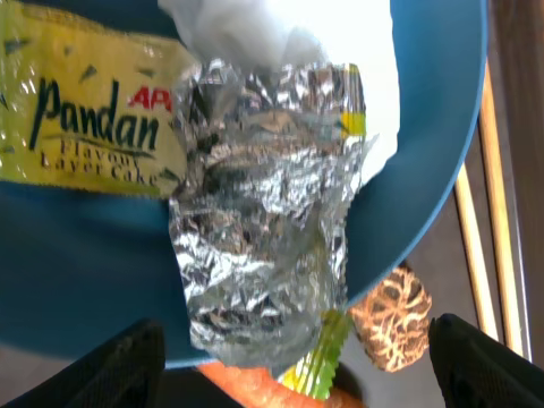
fingertip aim correction toward the blue bowl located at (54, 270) - left: 0.08 m, then up: 0.00 m
fingertip aim correction toward the carrot located at (248, 384) - left: 0.02 m, then down: 0.05 m
fingertip aim correction toward the wrapper located at (269, 124) - left: 0.01 m, then up: 0.05 m
gripper advance to level with the blue bowl - 0.02 m
